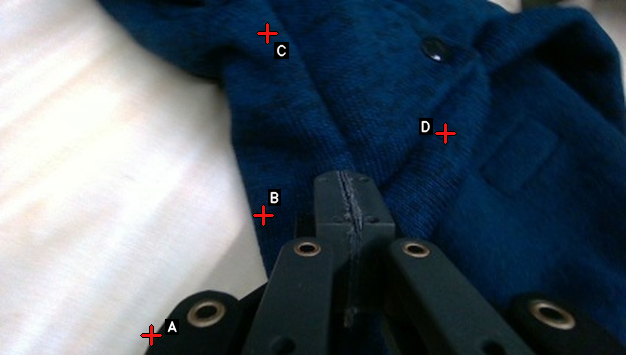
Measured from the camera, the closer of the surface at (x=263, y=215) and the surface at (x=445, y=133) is the surface at (x=263, y=215).
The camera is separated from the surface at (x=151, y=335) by 10 centimetres.
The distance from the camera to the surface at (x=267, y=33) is 12 centimetres.
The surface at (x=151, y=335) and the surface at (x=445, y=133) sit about 13 centimetres from each other.
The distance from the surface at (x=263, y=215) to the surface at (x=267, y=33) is 7 centimetres.
